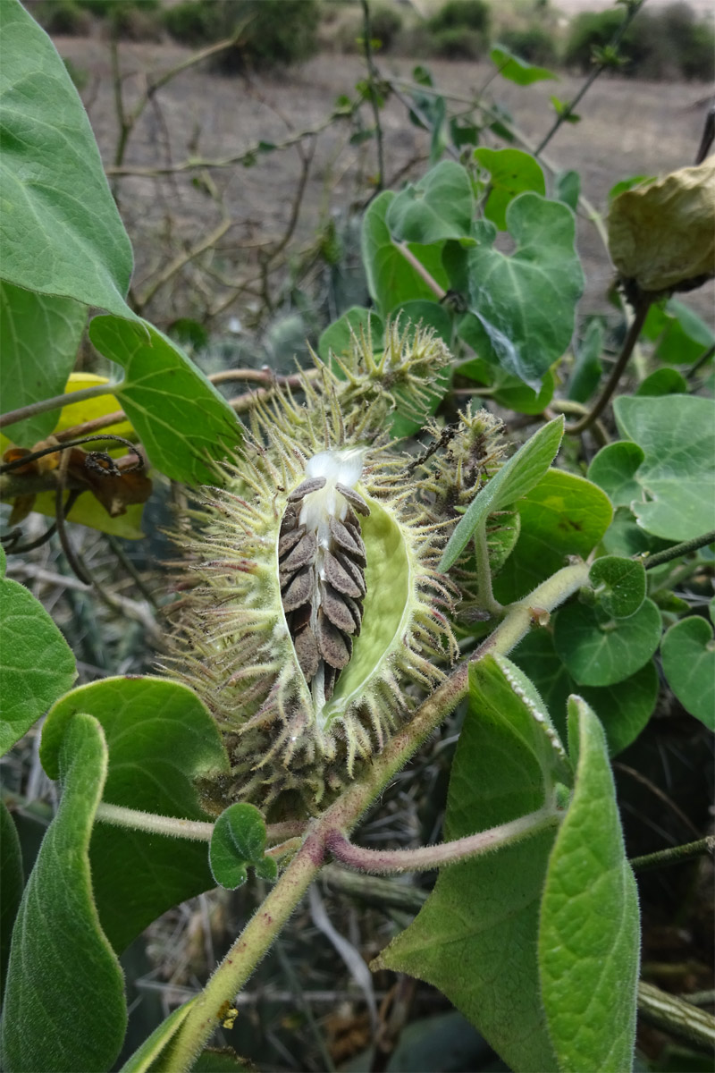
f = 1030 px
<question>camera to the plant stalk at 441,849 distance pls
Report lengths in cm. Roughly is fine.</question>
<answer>Looks like 16 cm.</answer>
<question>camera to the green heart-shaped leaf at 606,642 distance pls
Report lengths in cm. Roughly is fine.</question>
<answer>Looks like 21 cm.</answer>
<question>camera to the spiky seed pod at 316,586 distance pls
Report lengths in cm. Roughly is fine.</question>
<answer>Looks like 18 cm.</answer>
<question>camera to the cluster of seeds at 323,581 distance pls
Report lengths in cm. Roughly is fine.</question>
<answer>Looks like 18 cm.</answer>
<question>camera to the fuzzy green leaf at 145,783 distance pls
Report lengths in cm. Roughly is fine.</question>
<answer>Looks like 18 cm.</answer>
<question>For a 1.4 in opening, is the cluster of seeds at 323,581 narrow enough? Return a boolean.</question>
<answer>True</answer>
